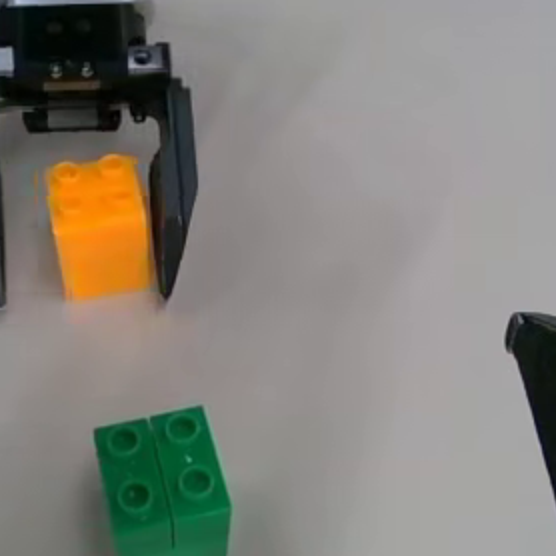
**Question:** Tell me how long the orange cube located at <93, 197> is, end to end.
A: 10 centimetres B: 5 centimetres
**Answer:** B: 5 centimetres

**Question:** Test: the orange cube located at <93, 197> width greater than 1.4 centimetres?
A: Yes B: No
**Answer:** A: Yes

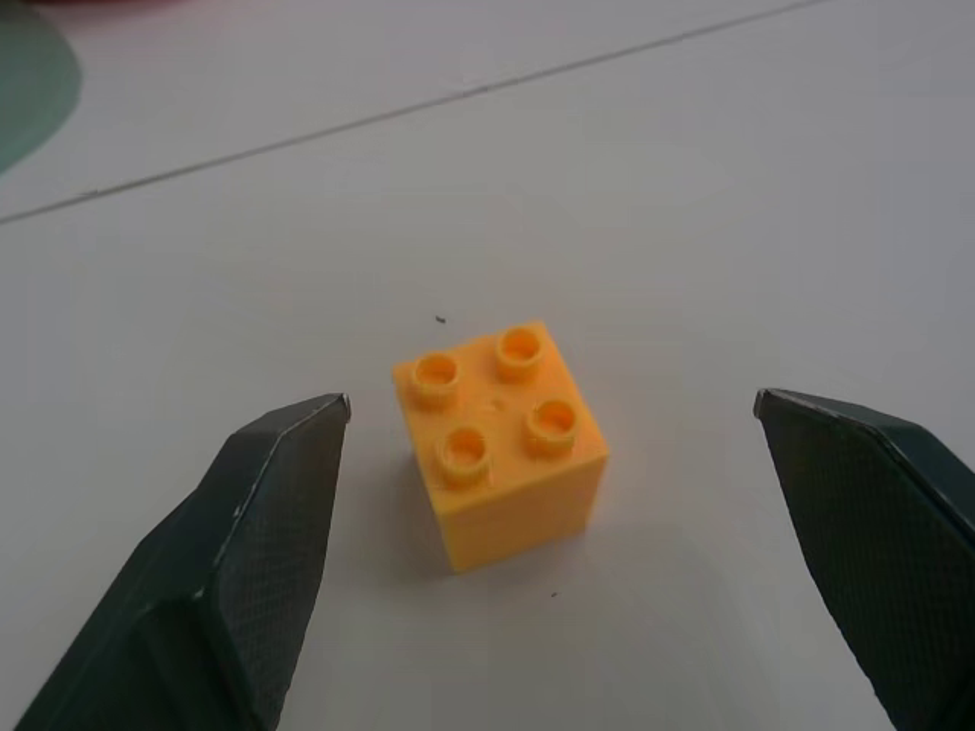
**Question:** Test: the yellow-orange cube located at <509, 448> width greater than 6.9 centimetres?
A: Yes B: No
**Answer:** B: No

